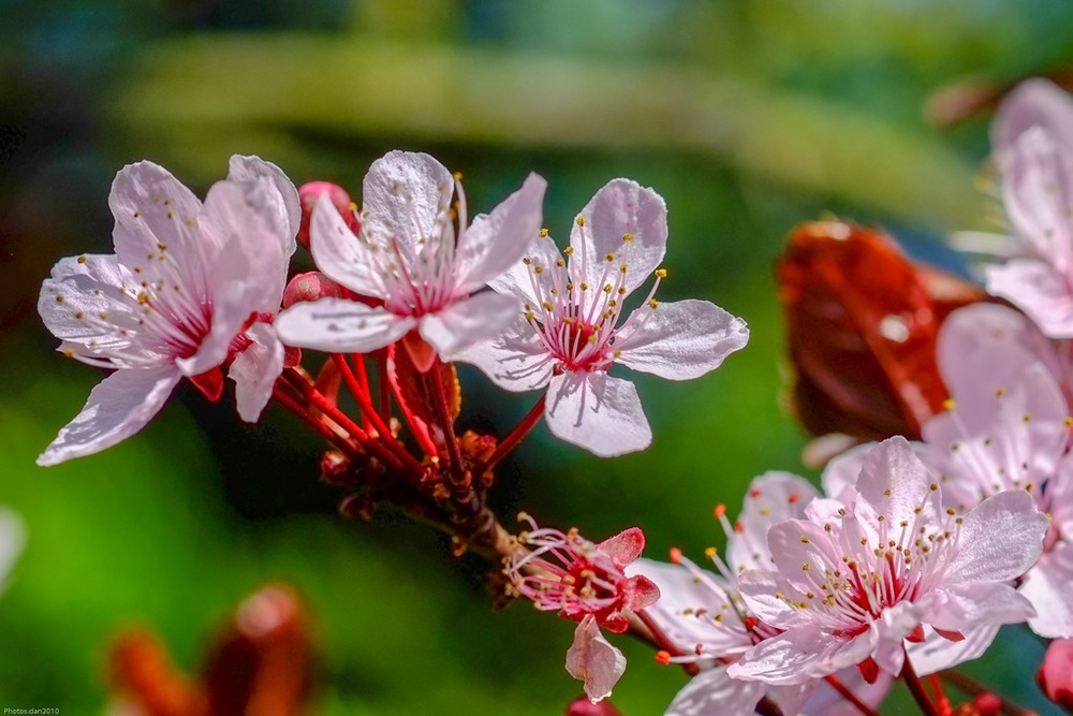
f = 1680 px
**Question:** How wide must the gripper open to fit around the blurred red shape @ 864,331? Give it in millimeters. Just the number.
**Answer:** 21

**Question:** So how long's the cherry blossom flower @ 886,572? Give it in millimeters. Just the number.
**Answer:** 25

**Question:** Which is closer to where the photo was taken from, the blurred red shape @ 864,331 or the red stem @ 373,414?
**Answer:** red stem

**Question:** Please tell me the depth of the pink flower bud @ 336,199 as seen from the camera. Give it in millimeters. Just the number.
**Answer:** 123

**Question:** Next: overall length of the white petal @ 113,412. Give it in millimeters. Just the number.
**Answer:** 12

